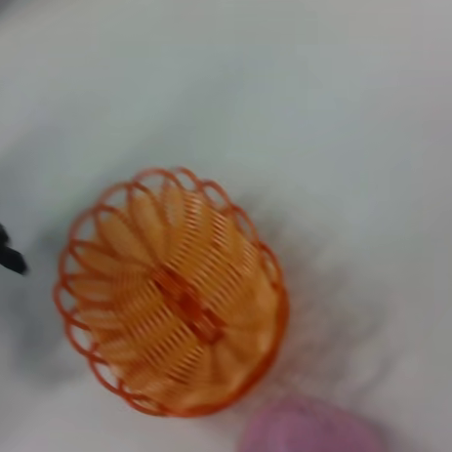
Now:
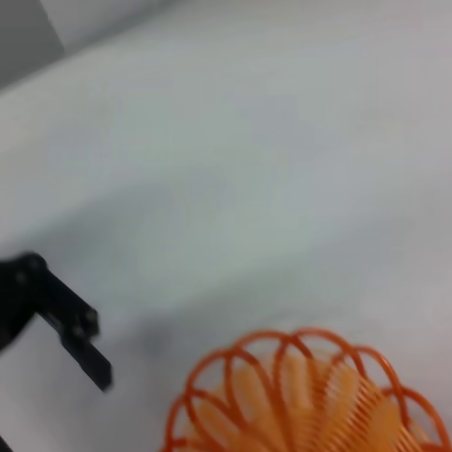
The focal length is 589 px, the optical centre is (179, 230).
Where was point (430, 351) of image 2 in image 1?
[237, 165]
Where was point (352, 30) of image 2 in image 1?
out of view
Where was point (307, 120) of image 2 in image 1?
[130, 39]
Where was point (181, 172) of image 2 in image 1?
[48, 114]
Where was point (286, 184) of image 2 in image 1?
[126, 92]
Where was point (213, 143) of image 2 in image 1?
[66, 83]
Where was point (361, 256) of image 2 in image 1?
[185, 122]
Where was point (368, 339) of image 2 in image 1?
[198, 174]
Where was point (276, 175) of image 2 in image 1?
[118, 89]
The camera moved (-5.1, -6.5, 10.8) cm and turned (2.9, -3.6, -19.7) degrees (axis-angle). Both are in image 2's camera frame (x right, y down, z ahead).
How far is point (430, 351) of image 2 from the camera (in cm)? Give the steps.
Same point in image 1: (237, 165)
Lens distortion: small
Corrected for the turn = (237, 165) rotated by (-2.9, 3.6, 19.7) degrees = (287, 224)
Parallax in x = 287 - 430 = -143 px
Pixels from centre = 287 - 179 = 108 px
Depth = (focal length * move right - pixels from centre * move ahead) / parallax = (589 * (-5.1) - 108 * 10.8) / (-143) = (-3003.9 - 1166.4) / (-143) = -4170.3 / (-143) = 29.2 cm
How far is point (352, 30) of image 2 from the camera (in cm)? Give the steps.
Same point in image 1: out of view, so can't triangulate
Depth by eye ~ 51.5 cm
